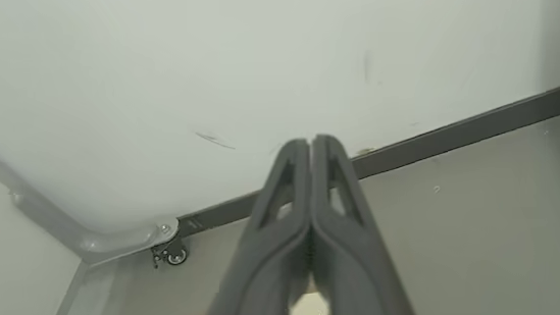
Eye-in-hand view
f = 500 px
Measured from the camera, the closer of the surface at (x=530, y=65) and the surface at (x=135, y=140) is the surface at (x=530, y=65).
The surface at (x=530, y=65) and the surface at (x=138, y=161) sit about 22.3 inches from each other.
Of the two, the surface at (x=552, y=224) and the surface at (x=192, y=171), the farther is the surface at (x=192, y=171).
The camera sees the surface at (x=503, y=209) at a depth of 23.9 inches.
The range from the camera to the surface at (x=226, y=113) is 27.6 inches.
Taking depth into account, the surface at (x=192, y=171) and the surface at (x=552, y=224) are 19.7 inches apart.
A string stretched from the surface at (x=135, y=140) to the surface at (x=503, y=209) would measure 20.3 inches.
